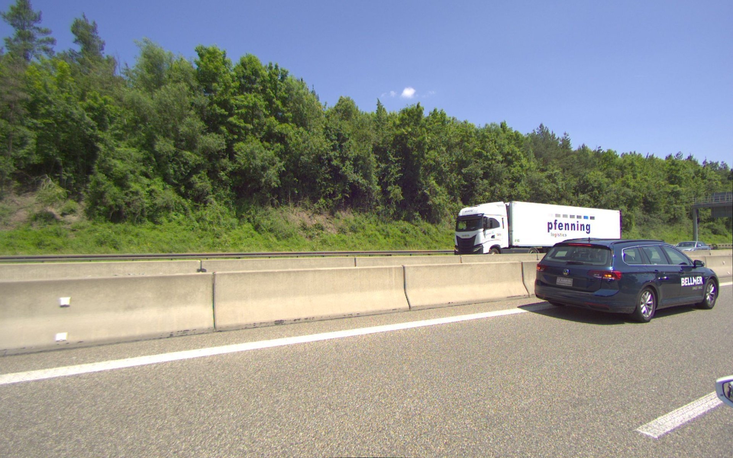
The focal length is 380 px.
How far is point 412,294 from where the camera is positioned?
7.43 m

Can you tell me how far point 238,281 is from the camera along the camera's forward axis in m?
5.86

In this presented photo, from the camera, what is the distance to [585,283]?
20.9ft

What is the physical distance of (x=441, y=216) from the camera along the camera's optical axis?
46.1m

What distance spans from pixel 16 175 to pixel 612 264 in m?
38.3

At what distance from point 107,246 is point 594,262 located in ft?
86.7

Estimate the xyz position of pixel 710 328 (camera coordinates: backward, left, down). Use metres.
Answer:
(-6.07, -5.51, 1.50)

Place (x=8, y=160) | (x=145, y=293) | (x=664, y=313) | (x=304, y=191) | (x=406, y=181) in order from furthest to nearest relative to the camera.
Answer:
(x=406, y=181) > (x=304, y=191) > (x=8, y=160) > (x=664, y=313) > (x=145, y=293)

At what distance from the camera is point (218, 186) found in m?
34.1

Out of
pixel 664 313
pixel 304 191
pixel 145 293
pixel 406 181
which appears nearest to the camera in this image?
pixel 145 293

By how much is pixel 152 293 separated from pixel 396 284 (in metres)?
4.13

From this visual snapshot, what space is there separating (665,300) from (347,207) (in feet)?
115

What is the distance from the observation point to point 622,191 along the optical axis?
6375cm

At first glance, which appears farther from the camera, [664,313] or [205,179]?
[205,179]

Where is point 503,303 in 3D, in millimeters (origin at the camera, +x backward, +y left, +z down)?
(-7842, -2795, 1445)

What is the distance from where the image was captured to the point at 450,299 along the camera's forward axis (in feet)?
25.5

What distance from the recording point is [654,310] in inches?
290

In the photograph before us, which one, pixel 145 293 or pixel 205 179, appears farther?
pixel 205 179

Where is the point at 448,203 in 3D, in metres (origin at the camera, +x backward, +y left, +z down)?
(-48.39, -10.16, -3.50)

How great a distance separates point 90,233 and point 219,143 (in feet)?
38.2

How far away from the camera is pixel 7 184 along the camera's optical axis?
27.6 meters

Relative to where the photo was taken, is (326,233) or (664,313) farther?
(326,233)

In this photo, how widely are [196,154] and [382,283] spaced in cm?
2934
